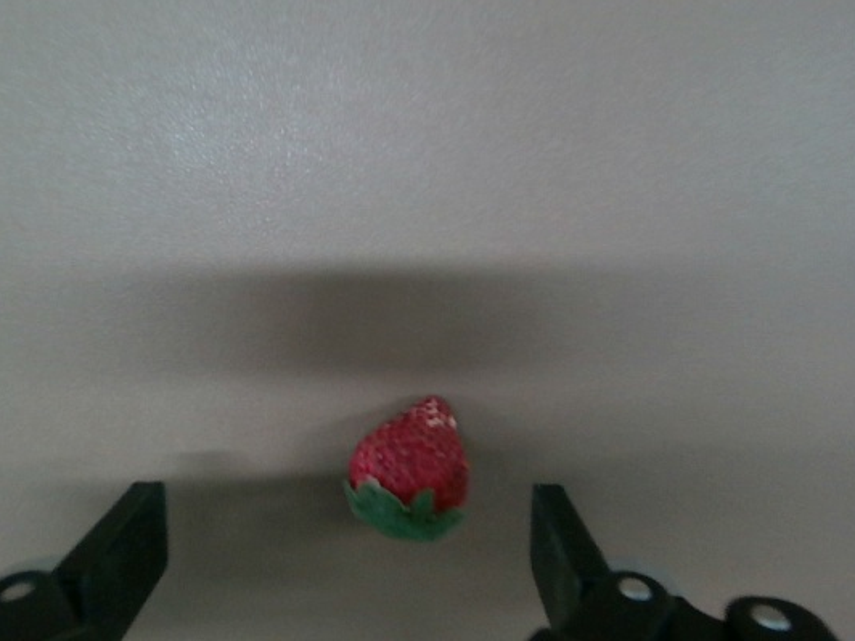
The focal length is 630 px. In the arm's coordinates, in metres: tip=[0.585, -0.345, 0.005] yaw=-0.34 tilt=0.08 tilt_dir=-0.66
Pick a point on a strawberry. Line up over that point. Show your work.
Strawberry: pixel (407, 468)
Where the gripper would land: (350, 497)
Error right in the image ≈ 0.014 m
Error up in the image ≈ 0.014 m
Image right, in the arm's axes = (cos(yaw), sin(yaw)) = (cos(-0.34), sin(-0.34)) = (0.943, -0.333)
Image up, in the arm's axes = (-sin(yaw), cos(yaw)) = (0.333, 0.943)
Move = error right × image right + error up × image up = 0.014 × (0.943, -0.333) + 0.014 × (0.333, 0.943) = (0.018, 0.009) m
Goal = tip + move = (0.585, -0.345) + (0.018, 0.009) = (0.603, -0.336) m
Distance to move = √(0.018² + 0.009²) = 0.02012 m
Lined up already (within 0.02 m)? 0.02012 ≥ 0.02, so no
